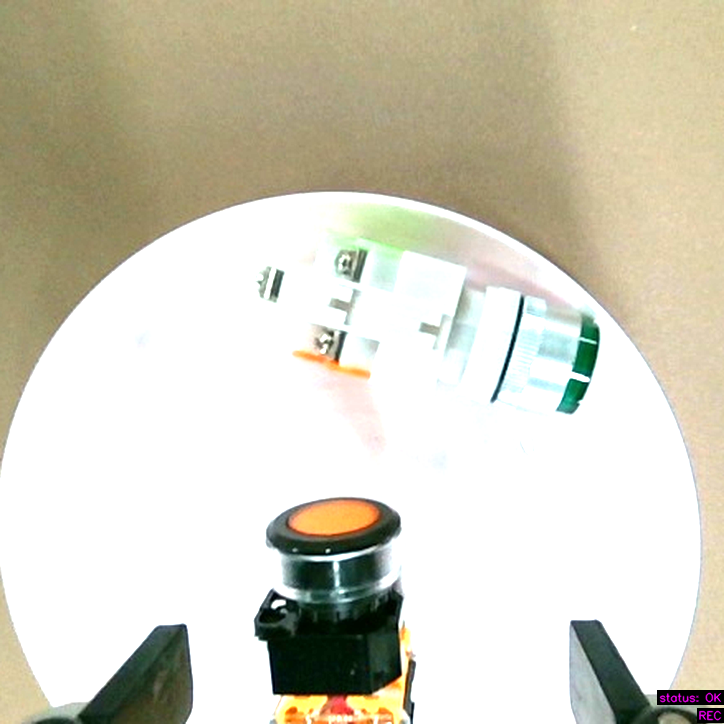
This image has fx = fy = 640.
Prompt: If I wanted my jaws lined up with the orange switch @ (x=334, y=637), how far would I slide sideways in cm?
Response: 1.1 to the left

